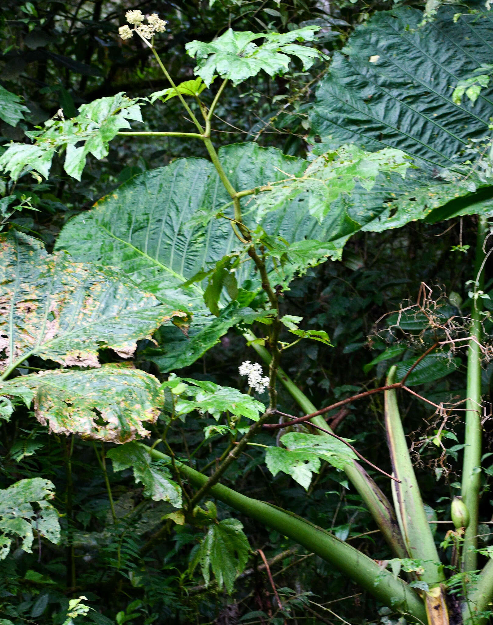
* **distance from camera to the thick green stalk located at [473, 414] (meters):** 2.23
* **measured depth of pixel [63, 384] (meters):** 1.87
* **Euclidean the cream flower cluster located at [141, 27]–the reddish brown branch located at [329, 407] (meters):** 0.88
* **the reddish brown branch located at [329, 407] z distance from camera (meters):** 1.88
